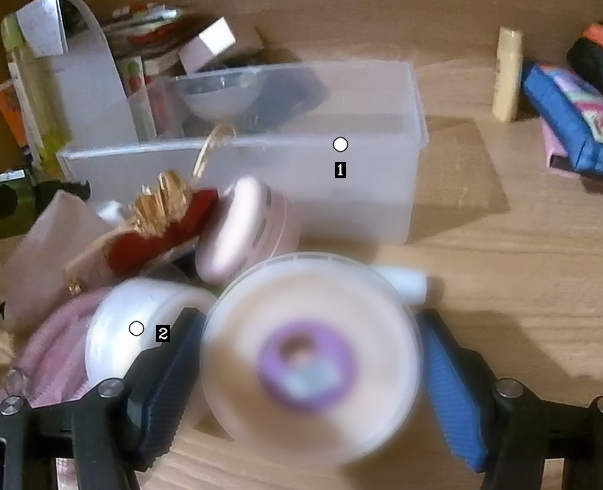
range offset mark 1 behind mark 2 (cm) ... 6.4
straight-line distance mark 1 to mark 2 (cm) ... 13.0
